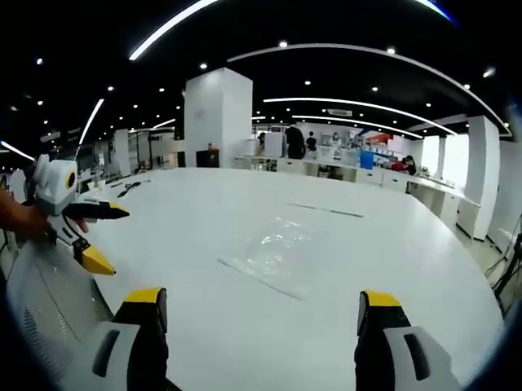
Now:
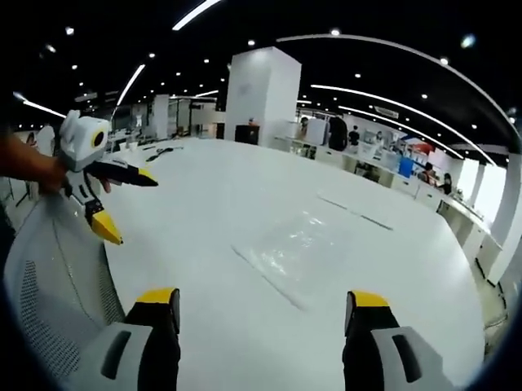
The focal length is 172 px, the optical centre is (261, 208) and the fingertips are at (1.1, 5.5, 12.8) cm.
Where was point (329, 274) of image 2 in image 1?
[315, 266]
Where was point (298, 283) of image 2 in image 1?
[288, 278]
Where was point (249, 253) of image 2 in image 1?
[234, 262]
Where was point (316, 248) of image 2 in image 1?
[297, 247]
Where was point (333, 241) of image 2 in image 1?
[311, 238]
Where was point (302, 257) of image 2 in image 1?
[285, 256]
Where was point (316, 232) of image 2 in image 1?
[293, 233]
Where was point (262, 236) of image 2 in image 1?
[243, 245]
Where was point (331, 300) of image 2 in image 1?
[324, 287]
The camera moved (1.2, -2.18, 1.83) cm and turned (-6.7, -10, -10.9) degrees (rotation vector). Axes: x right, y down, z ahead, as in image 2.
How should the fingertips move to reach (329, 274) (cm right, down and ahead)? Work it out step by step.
In image 1: (315, 266)
Lens distortion: too large to triangulate
Depth ≈ 25.9 cm
Right of the camera ≈ 11.4 cm
Down from the camera ≈ 11.2 cm
From the fingertips = (right, down, depth) − fingertips = (11.4, 11.2, 25.9) − (1.1, 5.5, 12.8) = (10.3, 5.7, 13.1) cm
Between the fingers? no
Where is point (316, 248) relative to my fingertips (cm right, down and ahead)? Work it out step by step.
In image 1: (297, 247)
Lens distortion: too large to triangulate
Depth ≈ 31.9 cm
Right of the camera ≈ 10.8 cm
Down from the camera ≈ 7.9 cm
From the fingertips = (right, down, depth) − fingertips = (10.8, 7.9, 31.9) − (1.1, 5.5, 12.8) = (9.7, 2.4, 19.1) cm
Between the fingers? no
